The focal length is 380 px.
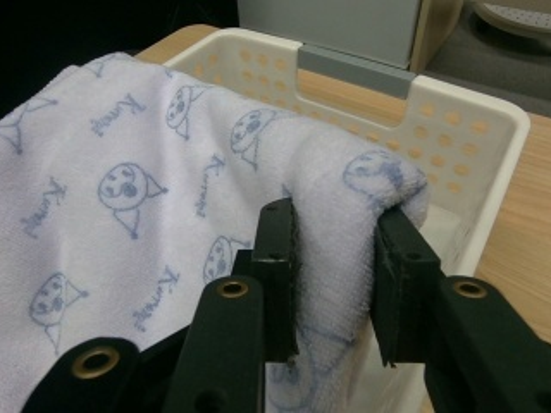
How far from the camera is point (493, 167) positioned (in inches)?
7.51

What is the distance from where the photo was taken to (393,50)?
1273 millimetres

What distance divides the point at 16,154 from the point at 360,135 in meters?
0.190

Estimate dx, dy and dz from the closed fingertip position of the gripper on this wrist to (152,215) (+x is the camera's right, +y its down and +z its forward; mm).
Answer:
(-64, -3, 41)

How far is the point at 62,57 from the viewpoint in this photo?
3.041 feet

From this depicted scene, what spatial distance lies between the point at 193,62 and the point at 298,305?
0.702ft

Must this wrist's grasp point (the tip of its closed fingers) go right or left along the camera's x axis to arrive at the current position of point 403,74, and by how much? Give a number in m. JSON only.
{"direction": "right", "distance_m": 0.061}

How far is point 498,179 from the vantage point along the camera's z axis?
0.157 meters

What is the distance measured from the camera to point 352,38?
132.0cm

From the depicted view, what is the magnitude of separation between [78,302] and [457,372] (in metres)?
0.127

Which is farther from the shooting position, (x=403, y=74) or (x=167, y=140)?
(x=403, y=74)

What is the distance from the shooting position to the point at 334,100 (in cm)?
34.1

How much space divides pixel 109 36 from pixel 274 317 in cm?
112.2

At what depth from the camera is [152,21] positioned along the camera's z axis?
1.091 metres

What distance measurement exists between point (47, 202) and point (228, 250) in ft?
0.251

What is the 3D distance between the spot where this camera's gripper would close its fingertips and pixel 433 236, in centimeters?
15.0

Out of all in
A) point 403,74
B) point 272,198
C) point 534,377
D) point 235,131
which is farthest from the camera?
point 403,74

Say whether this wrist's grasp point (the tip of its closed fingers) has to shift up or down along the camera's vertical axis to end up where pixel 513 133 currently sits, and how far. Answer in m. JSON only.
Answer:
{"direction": "up", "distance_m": 0.042}

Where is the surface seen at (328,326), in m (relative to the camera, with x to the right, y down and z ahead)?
(0.012, 0.028, 0.086)

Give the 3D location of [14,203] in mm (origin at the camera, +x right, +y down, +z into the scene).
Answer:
(-97, -1, 144)

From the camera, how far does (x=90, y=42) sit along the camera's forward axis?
966 mm

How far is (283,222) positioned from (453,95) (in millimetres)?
160

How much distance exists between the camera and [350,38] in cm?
132.2

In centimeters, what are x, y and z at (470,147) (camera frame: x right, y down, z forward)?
(11.2, -3.4, 20.8)

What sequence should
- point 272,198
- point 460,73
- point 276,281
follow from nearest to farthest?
point 276,281
point 272,198
point 460,73

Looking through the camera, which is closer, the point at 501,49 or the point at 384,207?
the point at 384,207

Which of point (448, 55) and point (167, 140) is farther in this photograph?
point (448, 55)
